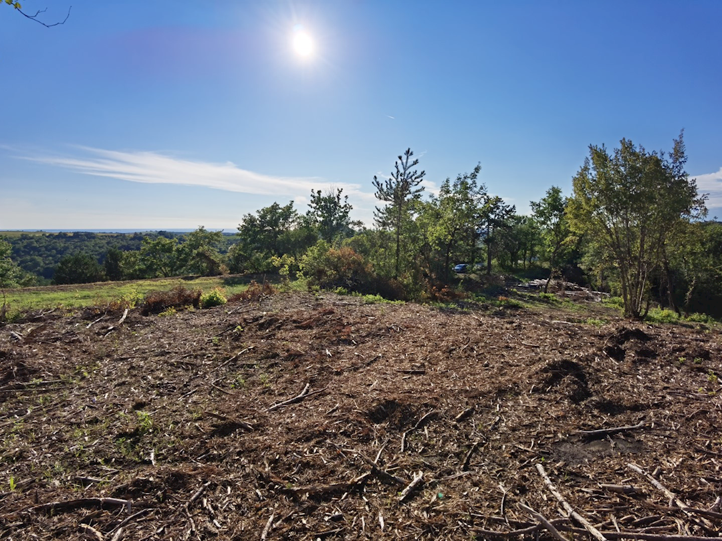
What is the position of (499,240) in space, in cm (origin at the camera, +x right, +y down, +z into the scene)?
(1373, -301, 3400)

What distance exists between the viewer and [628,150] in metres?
11.3

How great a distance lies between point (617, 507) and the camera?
2.71 metres

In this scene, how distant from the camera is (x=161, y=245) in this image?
119 feet

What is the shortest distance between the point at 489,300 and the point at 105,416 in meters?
14.1

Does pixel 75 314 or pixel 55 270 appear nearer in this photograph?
pixel 75 314

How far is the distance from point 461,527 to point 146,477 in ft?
9.61

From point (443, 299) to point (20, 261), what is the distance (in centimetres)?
9967

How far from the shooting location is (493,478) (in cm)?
317

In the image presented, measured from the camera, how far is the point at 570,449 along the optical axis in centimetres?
350

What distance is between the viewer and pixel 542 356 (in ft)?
18.7

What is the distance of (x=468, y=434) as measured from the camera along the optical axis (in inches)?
152

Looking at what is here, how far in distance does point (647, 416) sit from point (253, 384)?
5.29m

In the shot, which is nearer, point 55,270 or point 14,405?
point 14,405

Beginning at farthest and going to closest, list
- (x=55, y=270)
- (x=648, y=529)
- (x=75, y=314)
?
(x=55, y=270) → (x=75, y=314) → (x=648, y=529)

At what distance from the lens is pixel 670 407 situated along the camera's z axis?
13.4ft

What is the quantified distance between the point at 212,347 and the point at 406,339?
13.1 feet

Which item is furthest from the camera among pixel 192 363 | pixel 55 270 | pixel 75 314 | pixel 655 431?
pixel 55 270

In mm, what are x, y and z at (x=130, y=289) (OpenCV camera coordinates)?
(-11025, 918, 17095)

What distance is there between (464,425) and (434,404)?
0.51 m

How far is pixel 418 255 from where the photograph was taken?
786 inches

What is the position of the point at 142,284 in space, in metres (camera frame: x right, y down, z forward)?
(-12.55, 0.79, 20.45)
